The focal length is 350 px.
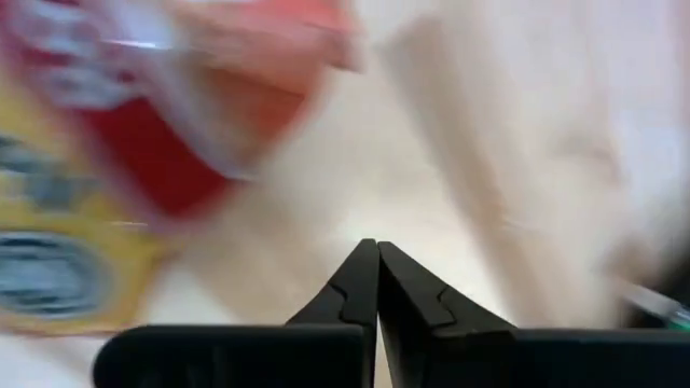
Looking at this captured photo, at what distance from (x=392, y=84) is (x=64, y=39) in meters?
0.087

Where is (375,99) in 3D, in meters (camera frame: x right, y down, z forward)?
(0.010, -0.031, 0.114)

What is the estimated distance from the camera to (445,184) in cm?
13.3

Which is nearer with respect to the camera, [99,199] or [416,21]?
[99,199]

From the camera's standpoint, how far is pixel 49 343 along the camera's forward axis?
10.0cm

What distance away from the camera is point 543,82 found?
13.6 centimetres

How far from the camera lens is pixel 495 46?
12.4 centimetres

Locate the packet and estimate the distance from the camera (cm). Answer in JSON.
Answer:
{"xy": [128, 162], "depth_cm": 9.1}

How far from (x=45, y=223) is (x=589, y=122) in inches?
7.70

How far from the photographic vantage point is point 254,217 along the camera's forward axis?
0.363ft

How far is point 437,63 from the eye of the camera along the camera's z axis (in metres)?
0.118

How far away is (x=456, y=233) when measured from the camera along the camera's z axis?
0.463ft

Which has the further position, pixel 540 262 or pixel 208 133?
pixel 540 262

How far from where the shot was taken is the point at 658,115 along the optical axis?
16.5cm

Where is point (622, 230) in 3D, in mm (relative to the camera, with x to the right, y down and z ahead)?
(144, 18, 179)

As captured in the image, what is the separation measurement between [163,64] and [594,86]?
0.531 feet

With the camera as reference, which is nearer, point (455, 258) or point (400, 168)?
point (400, 168)

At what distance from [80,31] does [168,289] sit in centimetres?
7.1
